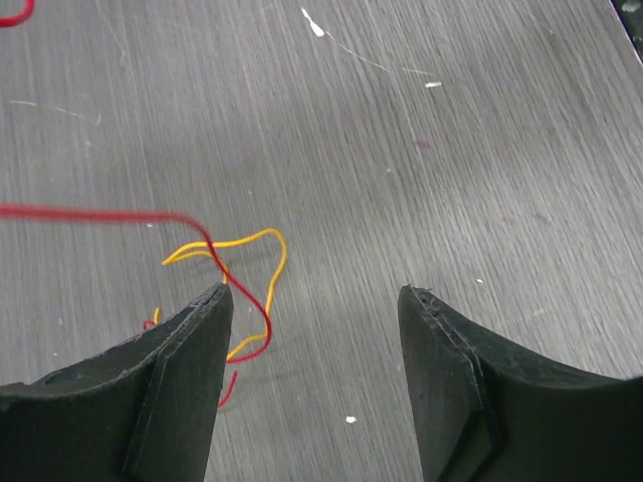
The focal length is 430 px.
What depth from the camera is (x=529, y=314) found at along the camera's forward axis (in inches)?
8.10

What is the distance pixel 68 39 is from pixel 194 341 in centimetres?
34.0

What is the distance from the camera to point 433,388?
0.105 meters

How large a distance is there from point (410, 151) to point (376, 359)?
0.374 feet

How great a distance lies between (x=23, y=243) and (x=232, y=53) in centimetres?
20.3

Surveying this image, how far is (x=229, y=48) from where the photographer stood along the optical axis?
28.8 centimetres

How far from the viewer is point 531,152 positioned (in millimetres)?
218

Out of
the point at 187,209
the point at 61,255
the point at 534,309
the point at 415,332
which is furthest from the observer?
the point at 61,255

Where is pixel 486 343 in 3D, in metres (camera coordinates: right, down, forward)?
(0.036, 0.022, 0.092)

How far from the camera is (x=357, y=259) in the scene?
23.7 centimetres

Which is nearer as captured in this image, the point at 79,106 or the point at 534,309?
the point at 534,309

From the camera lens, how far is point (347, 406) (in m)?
0.225

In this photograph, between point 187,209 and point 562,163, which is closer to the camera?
point 562,163

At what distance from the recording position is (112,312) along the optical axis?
0.282m

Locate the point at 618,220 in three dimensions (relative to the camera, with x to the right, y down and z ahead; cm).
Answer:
(14.0, -1.0, 20.0)

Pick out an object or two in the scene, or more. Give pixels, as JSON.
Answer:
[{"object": "red cable", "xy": [55, 212]}]

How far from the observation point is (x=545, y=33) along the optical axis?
0.226 meters

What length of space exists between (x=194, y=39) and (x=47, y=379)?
0.280 meters
